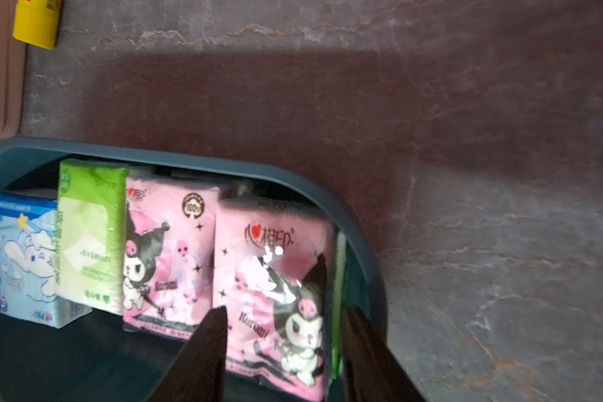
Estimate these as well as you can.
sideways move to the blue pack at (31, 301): Left 15.0 cm.
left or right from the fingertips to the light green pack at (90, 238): Left.
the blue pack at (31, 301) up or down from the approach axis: Down.
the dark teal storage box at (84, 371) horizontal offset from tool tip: Left 13.9 cm.
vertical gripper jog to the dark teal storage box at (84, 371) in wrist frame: Down 12.5 cm.
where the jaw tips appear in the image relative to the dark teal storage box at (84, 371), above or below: Above.
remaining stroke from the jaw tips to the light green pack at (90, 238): 5.4 cm.
